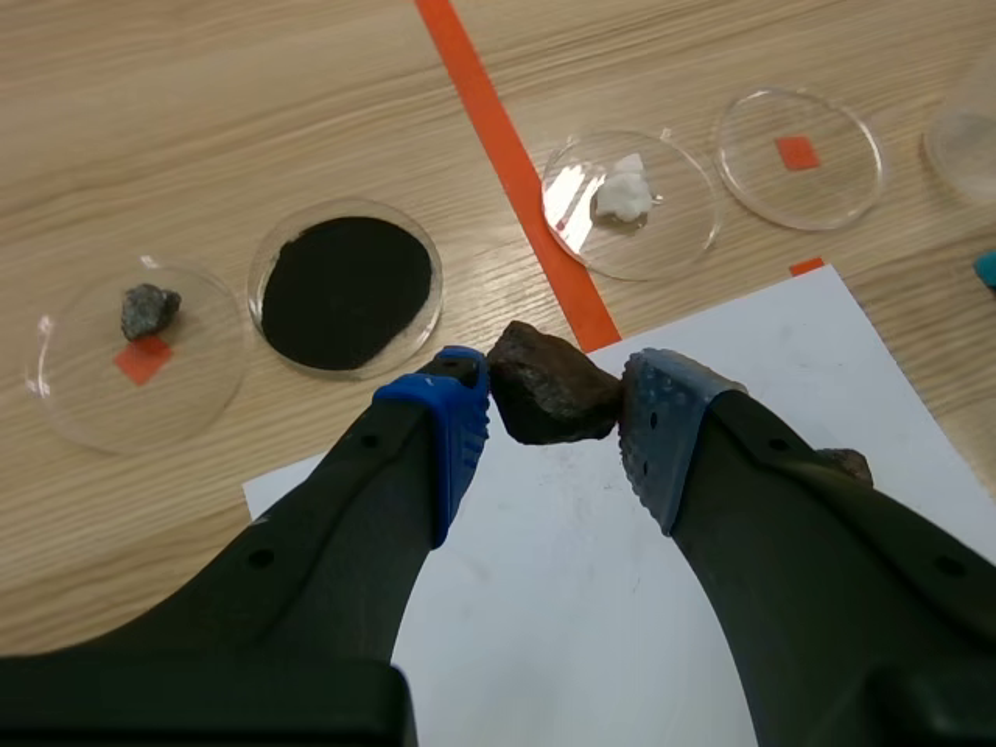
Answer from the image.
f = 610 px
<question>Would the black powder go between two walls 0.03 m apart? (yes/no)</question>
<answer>No</answer>
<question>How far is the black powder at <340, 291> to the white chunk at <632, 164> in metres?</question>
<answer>0.158 m</answer>
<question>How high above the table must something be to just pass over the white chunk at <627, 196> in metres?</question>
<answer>0.017 m</answer>
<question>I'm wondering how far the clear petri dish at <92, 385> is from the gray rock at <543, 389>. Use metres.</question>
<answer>0.227 m</answer>
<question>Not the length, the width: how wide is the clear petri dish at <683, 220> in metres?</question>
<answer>0.091 m</answer>
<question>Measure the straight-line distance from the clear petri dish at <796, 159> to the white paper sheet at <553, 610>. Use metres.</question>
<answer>0.268 m</answer>
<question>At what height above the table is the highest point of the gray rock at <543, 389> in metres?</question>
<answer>0.128 m</answer>
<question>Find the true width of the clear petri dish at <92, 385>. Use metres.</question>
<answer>0.092 m</answer>
